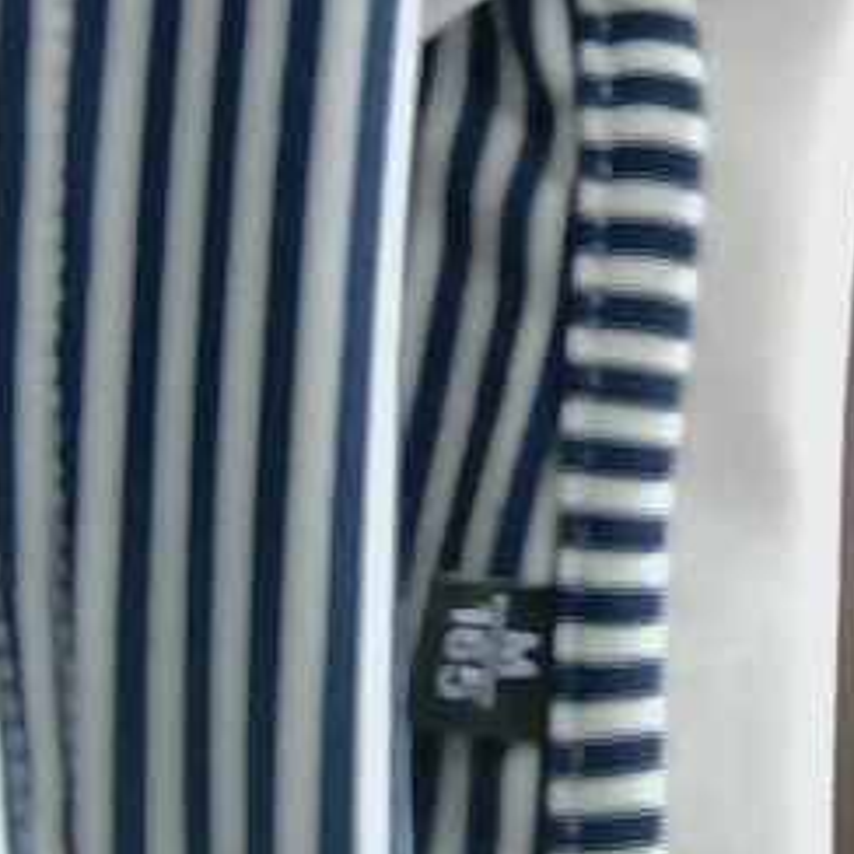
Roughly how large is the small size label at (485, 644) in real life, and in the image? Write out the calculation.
True size ≈ 1.4 cm
Edge pixels: (475, 732), (493, 583)
Size in the image = √((493 − 475)² + (732 − 583)²) = 150 px
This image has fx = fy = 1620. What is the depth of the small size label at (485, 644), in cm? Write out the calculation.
Depth = focal length × true size ÷ size in the image = 1620 × 1.4 ÷ 150 = 15.1 cm
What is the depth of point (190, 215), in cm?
13.5
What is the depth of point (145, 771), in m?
0.137
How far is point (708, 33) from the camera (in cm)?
15.2
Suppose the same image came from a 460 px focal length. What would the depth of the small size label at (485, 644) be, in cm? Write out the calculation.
Depth = focal length × true size ÷ size in the image = 460 × 1.4 ÷ 150 = 4.3 cm
